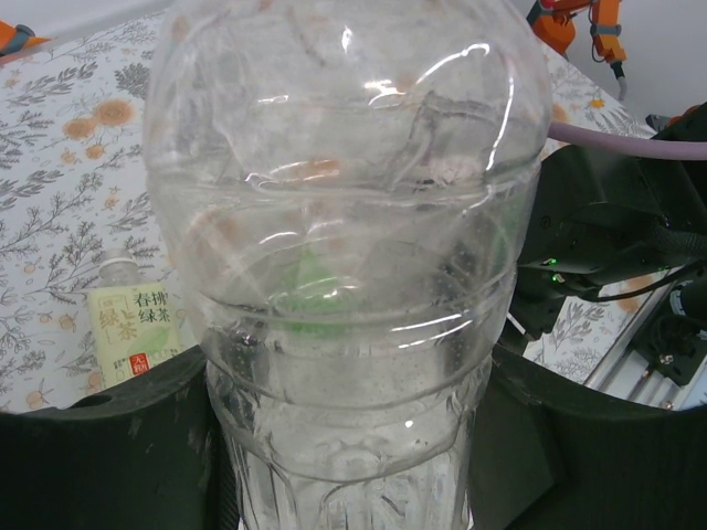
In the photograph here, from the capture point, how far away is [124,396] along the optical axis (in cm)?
7.8

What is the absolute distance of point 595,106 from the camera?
0.654 meters

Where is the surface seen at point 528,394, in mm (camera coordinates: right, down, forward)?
(32, 23, 77)

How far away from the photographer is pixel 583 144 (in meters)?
0.211

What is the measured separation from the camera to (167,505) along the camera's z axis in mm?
76

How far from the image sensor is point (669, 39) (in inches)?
25.16

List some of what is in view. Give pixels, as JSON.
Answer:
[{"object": "clear bottle", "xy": [344, 277]}]

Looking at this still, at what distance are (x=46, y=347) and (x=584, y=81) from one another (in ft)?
2.608

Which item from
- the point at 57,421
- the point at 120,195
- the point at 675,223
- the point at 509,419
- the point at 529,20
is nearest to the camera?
the point at 57,421

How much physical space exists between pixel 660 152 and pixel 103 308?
38.6cm

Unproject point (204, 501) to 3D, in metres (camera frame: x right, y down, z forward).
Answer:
(-0.031, 0.051, 0.093)

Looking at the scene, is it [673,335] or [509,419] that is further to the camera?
[673,335]

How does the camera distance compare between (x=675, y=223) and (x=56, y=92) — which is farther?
(x=56, y=92)

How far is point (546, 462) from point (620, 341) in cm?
50.9

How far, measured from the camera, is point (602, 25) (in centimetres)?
69.2

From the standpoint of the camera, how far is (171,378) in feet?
0.291

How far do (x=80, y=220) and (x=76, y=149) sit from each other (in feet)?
0.301

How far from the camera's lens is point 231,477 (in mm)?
109
